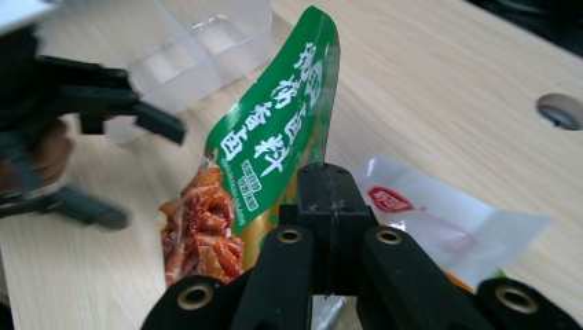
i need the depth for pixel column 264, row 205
Pixel column 264, row 205 sits about 5 in away.
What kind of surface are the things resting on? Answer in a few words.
A light wood-grain tabletop
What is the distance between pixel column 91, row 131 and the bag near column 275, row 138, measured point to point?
Estimated: 6 in.
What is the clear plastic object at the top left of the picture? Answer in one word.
Container
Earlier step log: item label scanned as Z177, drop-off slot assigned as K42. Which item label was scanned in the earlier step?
The item label scanned was Z177.
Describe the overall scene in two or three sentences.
A black gripper reaches in from the bottom of the picture towards a green food packet with white Chinese characters and a picture of reddish-brown food. A white packet with a red logo lies to the right, and a clear plastic container sits at the top left. Another black gripper comes in from the left, with part of a hand visible by it.
